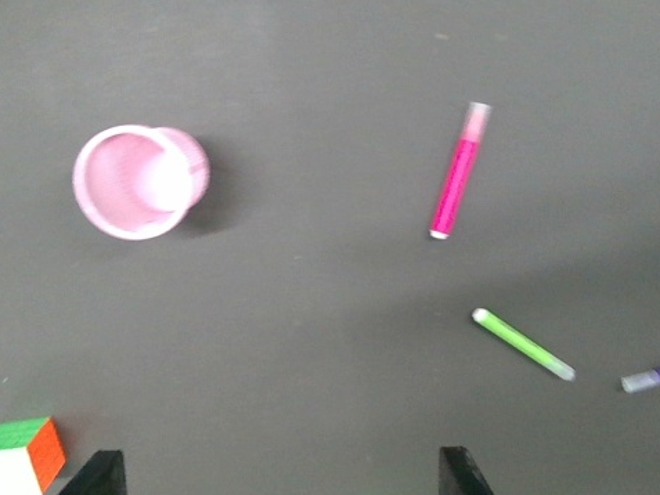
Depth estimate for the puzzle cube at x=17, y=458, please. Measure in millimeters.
The puzzle cube at x=17, y=458 is at a depth of 518mm.
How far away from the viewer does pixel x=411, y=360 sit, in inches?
Pixel x=411, y=360 appears at a camera distance of 22.6in.
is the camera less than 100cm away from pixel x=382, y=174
Yes.
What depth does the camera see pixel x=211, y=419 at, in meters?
Measured from the camera, pixel x=211, y=419 is 0.582m away.
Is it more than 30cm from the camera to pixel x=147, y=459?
Yes.
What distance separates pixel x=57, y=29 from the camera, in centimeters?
The distance between the lens and pixel x=57, y=29 is 48.5cm.
